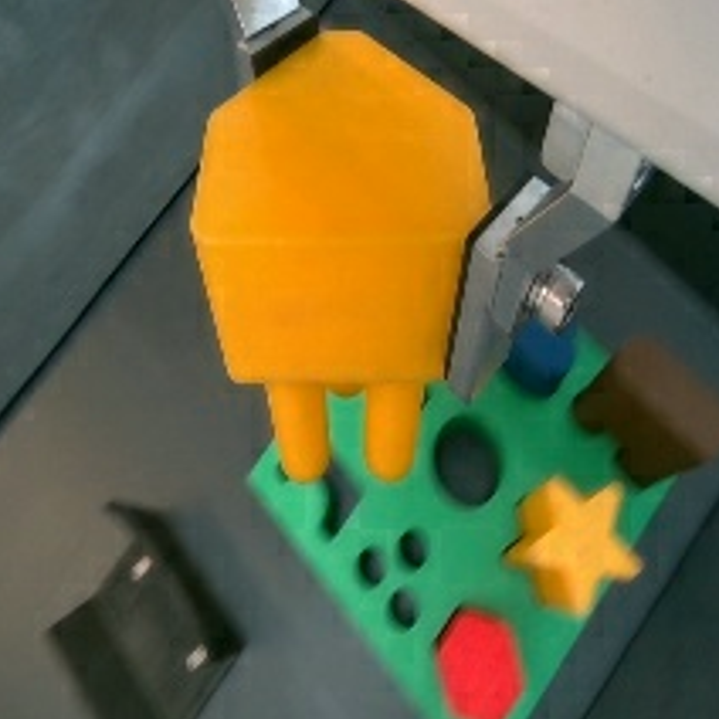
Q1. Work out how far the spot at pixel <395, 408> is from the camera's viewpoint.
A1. ~15.9 centimetres

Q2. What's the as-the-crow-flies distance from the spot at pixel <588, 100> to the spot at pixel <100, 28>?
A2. ~52.3 centimetres

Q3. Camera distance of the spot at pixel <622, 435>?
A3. ~33.2 centimetres

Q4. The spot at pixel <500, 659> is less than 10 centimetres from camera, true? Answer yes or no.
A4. No

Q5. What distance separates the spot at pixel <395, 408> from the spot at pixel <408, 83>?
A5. ~6.8 centimetres

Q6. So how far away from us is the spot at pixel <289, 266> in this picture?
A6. ~11.6 centimetres

